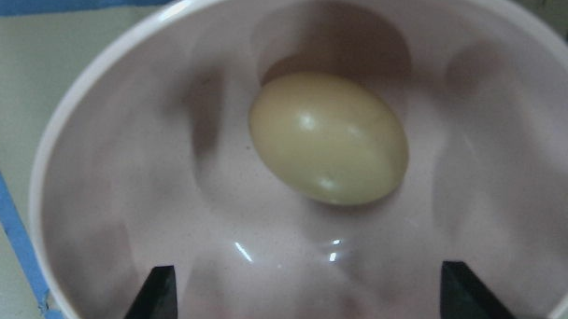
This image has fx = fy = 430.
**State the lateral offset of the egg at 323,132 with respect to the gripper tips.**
Right by 0.004 metres.

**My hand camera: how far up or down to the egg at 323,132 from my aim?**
Up by 0.056 metres.

